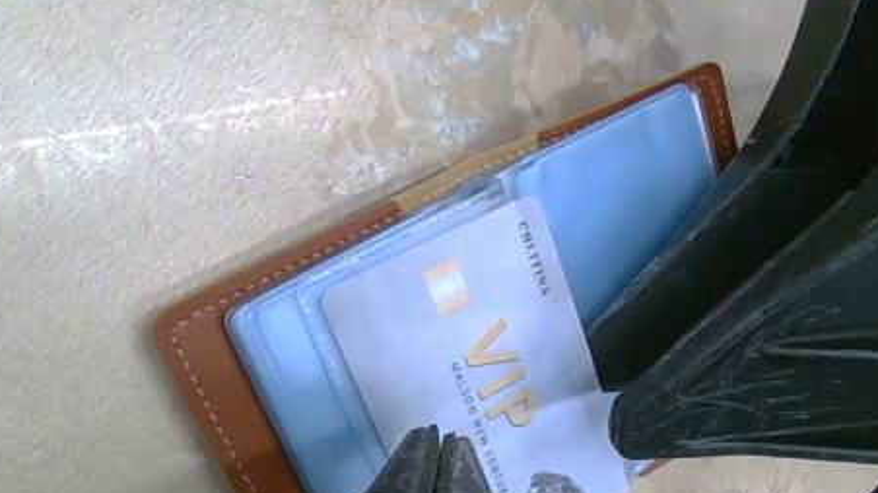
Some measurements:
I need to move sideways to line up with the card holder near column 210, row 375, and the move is 43 mm left.
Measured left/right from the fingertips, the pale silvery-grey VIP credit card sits 4 mm right.
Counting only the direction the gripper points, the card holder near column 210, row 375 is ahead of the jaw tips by 8 mm.
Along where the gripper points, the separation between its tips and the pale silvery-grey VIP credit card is 25 mm.
